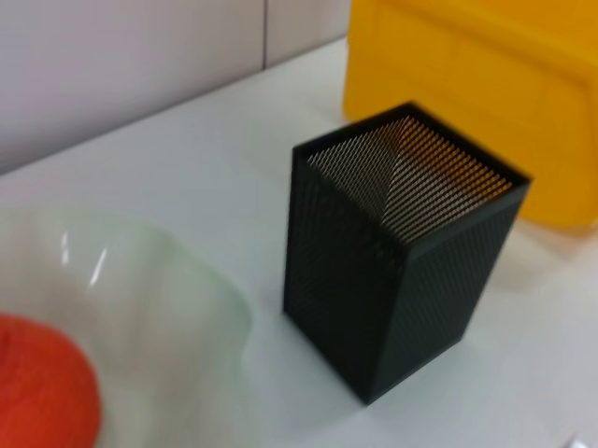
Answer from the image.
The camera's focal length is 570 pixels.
Input: Of the spot at x=378, y=291 and the spot at x=179, y=394, which one is farther from the camera? Answer in a sentence.
Output: The spot at x=179, y=394 is the farther one.
Input: Say which is more distant from the camera: the spot at x=41, y=126 or the spot at x=239, y=313. Tell me briefly.
Output: Probably the spot at x=41, y=126.
Input: Note to self: check how much farther the spot at x=172, y=45 is from the camera than the spot at x=570, y=401. Tell me briefly.
Output: Approximately 15.1 cm.
Input: If I drew a straight line from the spot at x=570, y=401 to the spot at x=378, y=291, how long would it be? Tell me briefly.
Output: Roughly 13.4 cm.
Input: Please give distance of the spot at x=95, y=265 from the spot at x=239, y=313. Tell me briefly.
Output: Around 8.2 cm.
Input: I want to know how far the spot at x=95, y=265 is from the camera. Tell me briefly.
Output: 30.6 cm or so.
